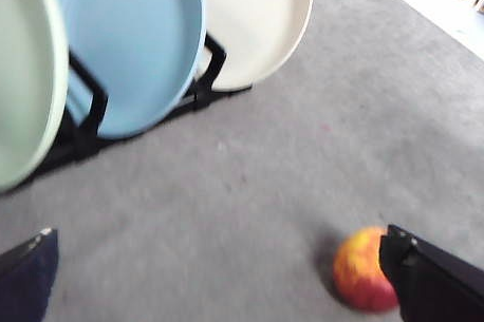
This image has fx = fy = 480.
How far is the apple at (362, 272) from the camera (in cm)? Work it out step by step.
Physical size ≈ 6.9 cm
Opposite edges: (355, 233), (369, 310)
Size in pixels = √((369 - 355)² + (310 - 233)²) = 78 px
Depth = focal length × physical size / size in pixels = 480 × 6.9 / 78 = 42.5 cm
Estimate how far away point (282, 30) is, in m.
0.542
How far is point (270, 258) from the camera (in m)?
0.459
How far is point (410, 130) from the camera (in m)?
0.664
